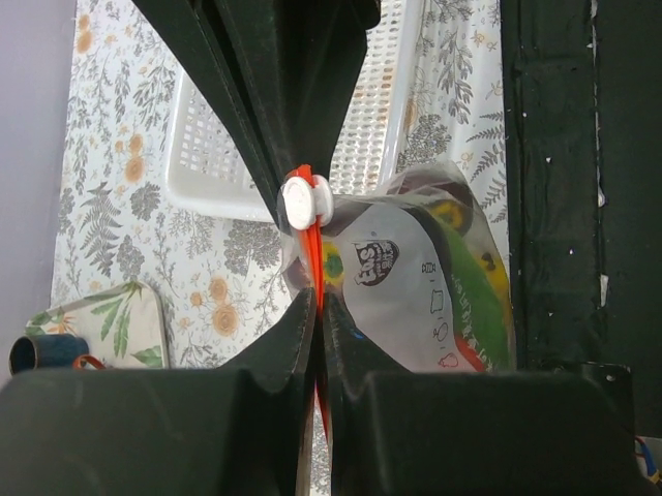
What is the true 3D distance from point column 628, row 334 to point column 551, row 229?
[A] 1.7 cm [B] 10.8 cm [C] 3.1 cm [D] 5.8 cm
=> [B] 10.8 cm
Identify the one closer to the camera: point column 25, row 327 or point column 551, row 229.
[A] point column 551, row 229 [B] point column 25, row 327
=> [A] point column 551, row 229
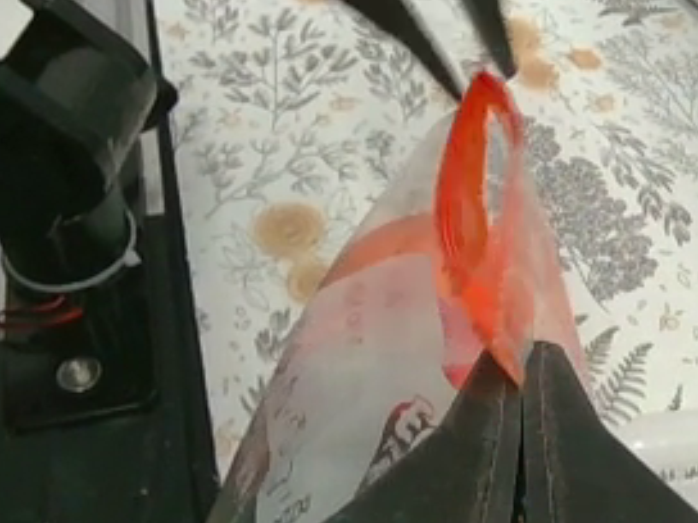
What is the true 3D distance from point column 668, row 16 to point column 11, row 144?
[A] 13.9 cm [B] 25.2 cm [C] 45.7 cm
=> [C] 45.7 cm
